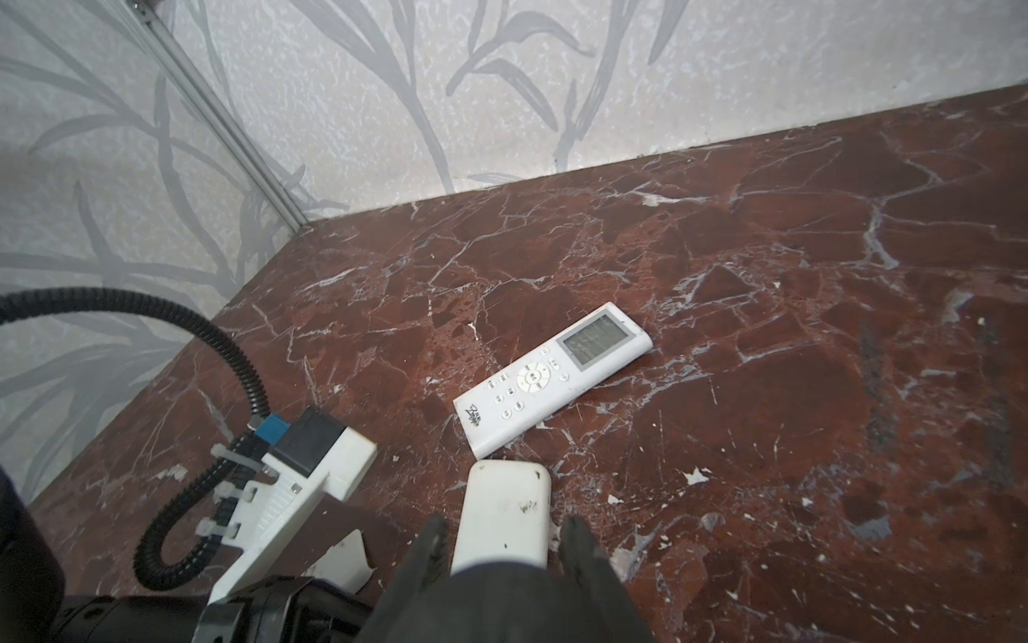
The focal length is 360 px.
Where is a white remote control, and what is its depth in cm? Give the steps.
Location: (597, 344)
Edges: (464, 431), (635, 323)
Apparent size = sqrt((635 - 464)^2 + (431 - 323)^2) = 202 px
Real size: about 15.3 cm
Distance = focal length * real size / apparent size = 360 * 15.3 / 202 = 27.3 cm
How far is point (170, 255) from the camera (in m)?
0.618
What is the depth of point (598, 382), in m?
0.272
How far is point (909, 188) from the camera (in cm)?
30.1
